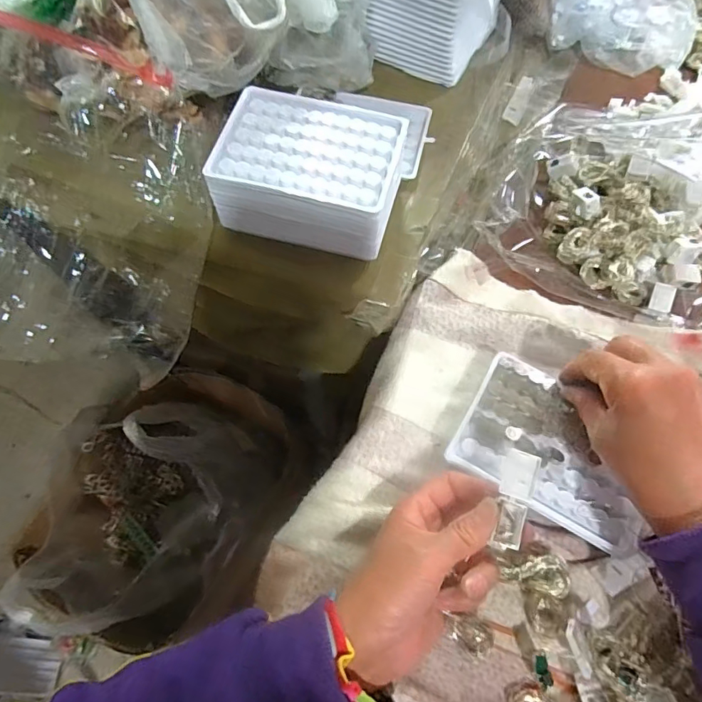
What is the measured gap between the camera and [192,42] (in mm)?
379

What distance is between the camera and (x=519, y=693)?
0.948ft

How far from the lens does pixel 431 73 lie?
0.48 metres

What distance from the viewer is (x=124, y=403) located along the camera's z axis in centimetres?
88.1

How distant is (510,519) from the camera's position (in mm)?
284

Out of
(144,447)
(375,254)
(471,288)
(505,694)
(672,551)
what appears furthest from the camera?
(144,447)

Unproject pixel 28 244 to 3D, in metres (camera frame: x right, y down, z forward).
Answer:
(-0.277, -0.091, 0.422)

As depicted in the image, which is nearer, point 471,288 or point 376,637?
point 376,637

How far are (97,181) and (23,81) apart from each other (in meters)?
0.11

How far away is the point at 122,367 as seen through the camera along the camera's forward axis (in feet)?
2.73

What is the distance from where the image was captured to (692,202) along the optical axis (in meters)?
0.44

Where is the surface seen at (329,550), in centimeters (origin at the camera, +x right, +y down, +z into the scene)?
(-1.4, 13.6, 32.6)

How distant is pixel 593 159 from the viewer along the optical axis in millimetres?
469

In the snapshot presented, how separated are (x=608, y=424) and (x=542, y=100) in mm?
415

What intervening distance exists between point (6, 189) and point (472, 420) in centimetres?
41.4

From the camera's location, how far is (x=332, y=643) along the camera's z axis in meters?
0.25

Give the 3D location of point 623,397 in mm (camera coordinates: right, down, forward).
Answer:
(153, 26, 268)

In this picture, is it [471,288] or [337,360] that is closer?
[471,288]

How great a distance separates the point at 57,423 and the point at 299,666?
65.9 centimetres

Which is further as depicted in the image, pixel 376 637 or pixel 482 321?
pixel 482 321

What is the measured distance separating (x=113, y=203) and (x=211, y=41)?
15.5cm

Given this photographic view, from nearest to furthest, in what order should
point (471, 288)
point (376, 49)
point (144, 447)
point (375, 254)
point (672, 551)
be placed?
point (672, 551), point (375, 254), point (471, 288), point (376, 49), point (144, 447)

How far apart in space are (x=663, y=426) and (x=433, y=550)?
0.14 m
